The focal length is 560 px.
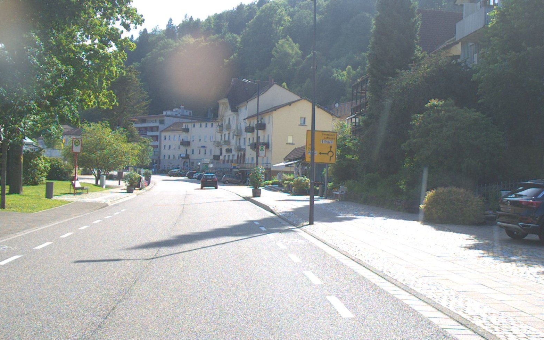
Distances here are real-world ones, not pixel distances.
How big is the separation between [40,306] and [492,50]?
942 inches

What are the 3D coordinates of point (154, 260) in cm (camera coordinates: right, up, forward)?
(-214, -157, 1027)

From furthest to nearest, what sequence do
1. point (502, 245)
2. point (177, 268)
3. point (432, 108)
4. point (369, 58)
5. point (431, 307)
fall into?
1. point (369, 58)
2. point (432, 108)
3. point (502, 245)
4. point (177, 268)
5. point (431, 307)

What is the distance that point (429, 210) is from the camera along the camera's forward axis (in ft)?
62.7

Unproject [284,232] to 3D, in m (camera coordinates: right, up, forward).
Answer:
(0.34, -1.65, 15.55)

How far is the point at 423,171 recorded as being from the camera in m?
24.8

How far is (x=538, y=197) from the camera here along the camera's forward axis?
13734mm

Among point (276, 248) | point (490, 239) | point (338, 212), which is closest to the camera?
point (276, 248)

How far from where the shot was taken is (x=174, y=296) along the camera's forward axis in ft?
23.4

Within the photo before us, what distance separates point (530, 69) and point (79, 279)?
2190 centimetres

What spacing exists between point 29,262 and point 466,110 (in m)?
19.8

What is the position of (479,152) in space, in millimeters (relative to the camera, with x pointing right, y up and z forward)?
(8788, 688, 23493)

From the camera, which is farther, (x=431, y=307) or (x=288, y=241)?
(x=288, y=241)

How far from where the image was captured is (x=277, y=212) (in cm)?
2314

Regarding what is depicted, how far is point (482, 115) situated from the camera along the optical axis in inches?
936

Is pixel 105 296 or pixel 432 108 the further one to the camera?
pixel 432 108

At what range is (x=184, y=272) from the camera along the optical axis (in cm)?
901

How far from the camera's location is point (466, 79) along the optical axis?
91.9 feet

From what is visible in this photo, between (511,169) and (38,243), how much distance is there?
1929cm

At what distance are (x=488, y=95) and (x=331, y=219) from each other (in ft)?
35.8

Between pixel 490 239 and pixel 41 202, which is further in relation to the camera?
pixel 41 202

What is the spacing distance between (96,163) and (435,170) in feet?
129

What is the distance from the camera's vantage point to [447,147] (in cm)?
2324
